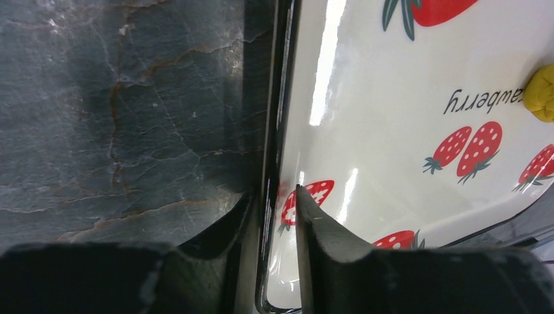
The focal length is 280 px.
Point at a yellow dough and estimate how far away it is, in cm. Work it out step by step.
Pixel: (539, 89)
Edge pixels: (538, 70), (538, 118)
Apparent size = 118 − 70 = 48 px
Physical size ≈ 3.5 cm
Distance from the camera = focal length × physical size / apparent size = 280 × 3.5 / 48 = 20.4 cm
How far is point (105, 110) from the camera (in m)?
0.098
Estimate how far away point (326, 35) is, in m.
0.115
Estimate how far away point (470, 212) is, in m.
0.291
